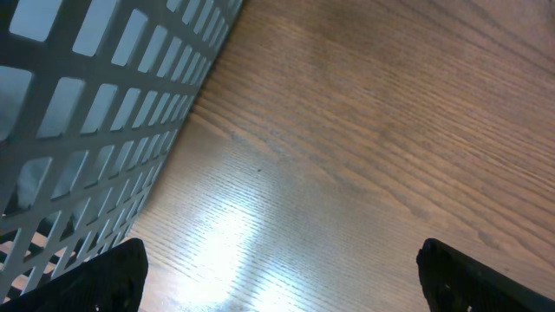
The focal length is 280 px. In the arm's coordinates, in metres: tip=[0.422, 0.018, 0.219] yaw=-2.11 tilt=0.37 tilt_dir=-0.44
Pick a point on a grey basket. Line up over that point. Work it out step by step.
Grey basket: pixel (107, 60)
Going straight down, the gripper lands at: (286, 168)
Gap right in the image ~ -0.078 m
Gap up in the image ~ 0.073 m
Image right, in the arm's axes = (cos(yaw), sin(yaw)) = (cos(-2.11), sin(-2.11)) = (-0.513, -0.858)
Image up, in the arm's axes = (-sin(yaw), cos(yaw)) = (0.858, -0.513)
Move = gap right * image right + gap up * image up = -0.078 * (-0.513, -0.858) + 0.073 * (0.858, -0.513) = (0.103, 0.029) m
New position = tip + move = (0.422, 0.018) + (0.103, 0.029) = (0.525, 0.047) m
Distance to move = sqrt(0.103**2 + 0.029**2) = 0.107 m
Lined up to begin with (within 0.02 m)? 0.107 >= 0.02, so no
